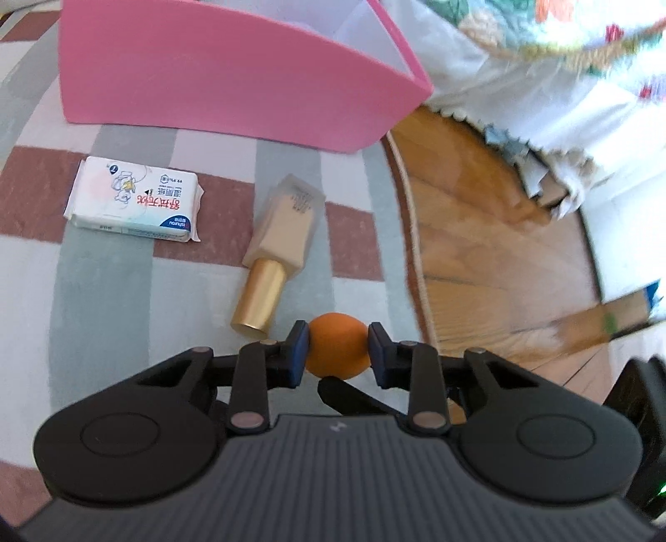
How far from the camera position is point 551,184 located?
66.7 centimetres

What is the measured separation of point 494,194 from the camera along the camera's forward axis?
527mm

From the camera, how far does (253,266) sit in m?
0.18

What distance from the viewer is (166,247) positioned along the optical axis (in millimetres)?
169

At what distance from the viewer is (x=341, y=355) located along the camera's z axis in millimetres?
134

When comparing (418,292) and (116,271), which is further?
(418,292)

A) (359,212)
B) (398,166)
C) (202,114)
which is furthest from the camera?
(398,166)

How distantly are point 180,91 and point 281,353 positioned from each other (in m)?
0.18

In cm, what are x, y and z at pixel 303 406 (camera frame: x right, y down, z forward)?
(-2.1, 9.4, 18.2)

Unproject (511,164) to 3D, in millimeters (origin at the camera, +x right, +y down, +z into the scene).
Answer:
(454, -240, 686)

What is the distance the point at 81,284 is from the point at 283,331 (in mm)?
130

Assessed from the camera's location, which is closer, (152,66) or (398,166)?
(152,66)

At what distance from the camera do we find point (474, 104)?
1.588 ft

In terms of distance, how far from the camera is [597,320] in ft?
3.08

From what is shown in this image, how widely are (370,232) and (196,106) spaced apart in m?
0.18

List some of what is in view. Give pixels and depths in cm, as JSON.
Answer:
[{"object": "pink box", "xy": [233, 75], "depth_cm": 16.7}, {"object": "checked rug", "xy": [104, 292], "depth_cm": 13.7}, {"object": "gold cap", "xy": [259, 297], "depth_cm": 16.9}, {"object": "orange egg-shaped sponge", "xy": [338, 351], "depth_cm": 13.5}, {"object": "white tissue pack", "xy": [135, 204], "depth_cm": 14.6}]

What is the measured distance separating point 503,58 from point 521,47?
1.54 inches

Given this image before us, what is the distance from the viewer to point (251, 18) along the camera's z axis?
0.13m
